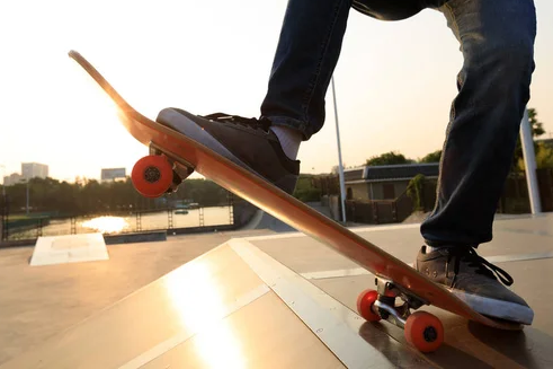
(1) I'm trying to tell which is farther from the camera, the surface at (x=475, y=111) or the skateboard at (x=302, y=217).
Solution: It would be the surface at (x=475, y=111).
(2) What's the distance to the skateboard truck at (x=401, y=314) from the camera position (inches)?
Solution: Close to 33.9 in.
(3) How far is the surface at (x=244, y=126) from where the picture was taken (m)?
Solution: That's 0.889 m.
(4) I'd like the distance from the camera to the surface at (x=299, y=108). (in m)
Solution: 0.905 m, roughly.
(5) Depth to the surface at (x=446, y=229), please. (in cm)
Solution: Its depth is about 94.9 cm.
